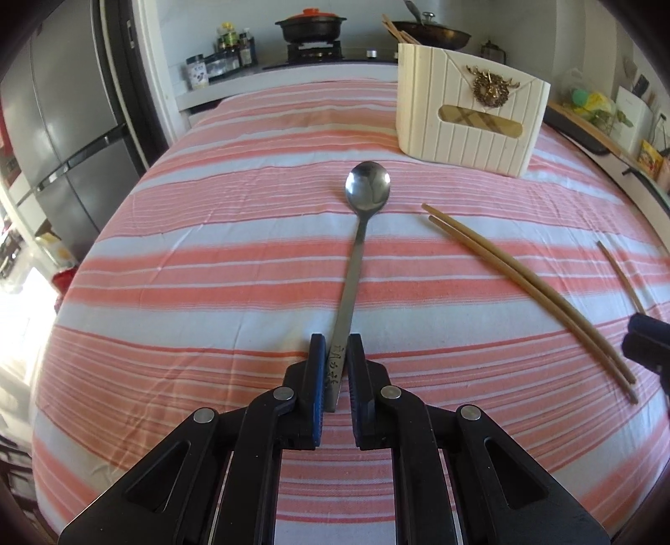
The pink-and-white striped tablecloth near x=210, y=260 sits 17 centimetres from the camera.
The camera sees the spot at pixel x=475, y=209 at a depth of 19 centimetres.
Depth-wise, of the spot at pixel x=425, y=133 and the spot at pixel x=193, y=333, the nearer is the spot at pixel x=193, y=333.
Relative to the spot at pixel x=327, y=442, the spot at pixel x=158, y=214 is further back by 11 centimetres.
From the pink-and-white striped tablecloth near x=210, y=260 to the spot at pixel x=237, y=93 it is 63 centimetres.
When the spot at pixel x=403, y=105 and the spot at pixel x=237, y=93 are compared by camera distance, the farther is the spot at pixel x=237, y=93.
